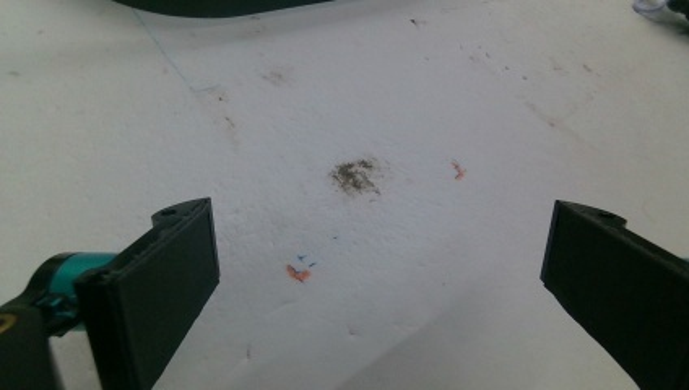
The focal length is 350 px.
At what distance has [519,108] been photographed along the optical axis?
226 mm

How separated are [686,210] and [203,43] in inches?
11.59

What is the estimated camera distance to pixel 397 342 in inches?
5.00

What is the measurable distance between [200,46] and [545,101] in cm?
22.0

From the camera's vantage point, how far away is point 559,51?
0.285 meters

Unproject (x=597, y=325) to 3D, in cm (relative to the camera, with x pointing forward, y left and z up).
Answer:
(7.9, -5.7, -2.9)

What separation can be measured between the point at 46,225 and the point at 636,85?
1.272 ft

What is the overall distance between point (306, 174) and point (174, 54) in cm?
9.8

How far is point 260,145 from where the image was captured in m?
0.162

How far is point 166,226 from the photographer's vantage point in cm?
7.6

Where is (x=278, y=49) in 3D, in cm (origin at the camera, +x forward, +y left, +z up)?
(20.4, 3.8, 8.4)

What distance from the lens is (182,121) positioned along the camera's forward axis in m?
0.159

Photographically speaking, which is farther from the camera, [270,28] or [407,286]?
[270,28]

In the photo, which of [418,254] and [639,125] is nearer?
[418,254]

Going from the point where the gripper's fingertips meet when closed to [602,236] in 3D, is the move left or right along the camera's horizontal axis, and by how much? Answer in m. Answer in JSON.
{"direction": "right", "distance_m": 0.047}

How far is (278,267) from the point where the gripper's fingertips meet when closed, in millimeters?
44

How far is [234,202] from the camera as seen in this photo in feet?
0.471

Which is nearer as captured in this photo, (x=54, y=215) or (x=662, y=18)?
(x=54, y=215)

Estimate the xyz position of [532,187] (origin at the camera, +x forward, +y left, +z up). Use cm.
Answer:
(18.8, -10.0, 0.4)

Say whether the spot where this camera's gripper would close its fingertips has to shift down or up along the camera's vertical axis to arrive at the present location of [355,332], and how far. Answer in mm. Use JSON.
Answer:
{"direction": "down", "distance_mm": 41}

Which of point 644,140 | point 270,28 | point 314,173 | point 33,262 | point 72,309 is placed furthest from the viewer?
point 644,140

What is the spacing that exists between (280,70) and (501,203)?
13.6 cm

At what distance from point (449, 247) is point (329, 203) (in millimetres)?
56

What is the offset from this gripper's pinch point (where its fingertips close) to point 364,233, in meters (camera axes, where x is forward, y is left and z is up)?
(0.036, 0.001, -0.009)

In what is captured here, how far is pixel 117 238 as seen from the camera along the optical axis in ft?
0.411

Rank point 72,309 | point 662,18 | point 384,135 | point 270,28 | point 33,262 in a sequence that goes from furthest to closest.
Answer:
point 662,18, point 270,28, point 384,135, point 33,262, point 72,309

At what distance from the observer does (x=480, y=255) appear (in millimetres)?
156
